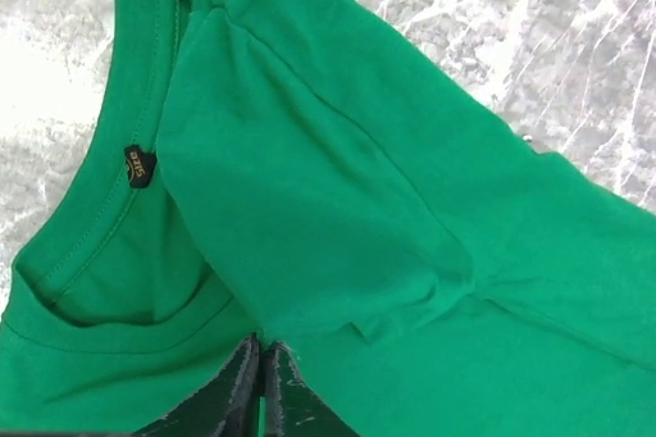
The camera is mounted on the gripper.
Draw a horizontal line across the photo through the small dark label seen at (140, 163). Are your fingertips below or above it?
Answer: below
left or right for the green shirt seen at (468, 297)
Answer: right
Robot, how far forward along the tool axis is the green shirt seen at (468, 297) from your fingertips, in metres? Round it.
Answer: 0.11 m
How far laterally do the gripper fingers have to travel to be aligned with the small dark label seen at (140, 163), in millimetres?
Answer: left 58 mm
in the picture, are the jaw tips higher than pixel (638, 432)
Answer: yes
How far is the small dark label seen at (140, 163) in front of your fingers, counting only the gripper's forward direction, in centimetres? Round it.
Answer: 10 cm
